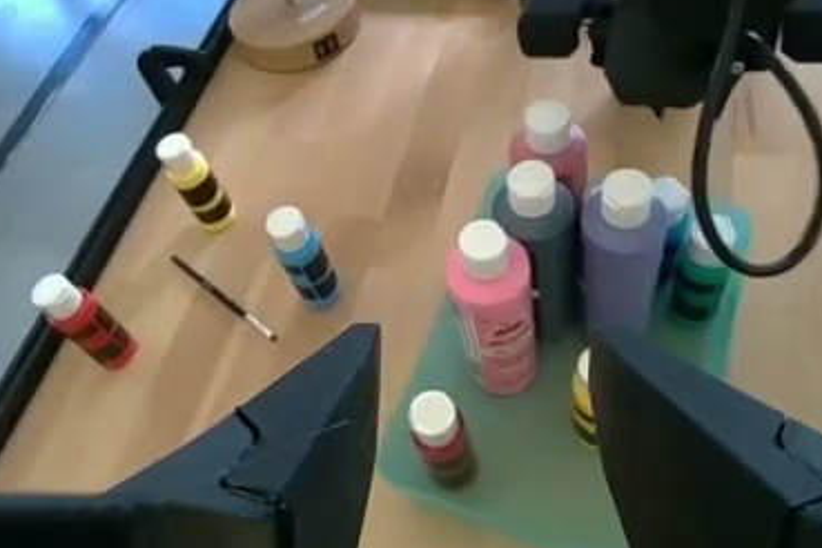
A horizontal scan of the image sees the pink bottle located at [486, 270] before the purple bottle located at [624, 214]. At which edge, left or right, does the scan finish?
right
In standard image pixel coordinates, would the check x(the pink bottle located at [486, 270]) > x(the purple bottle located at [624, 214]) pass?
no
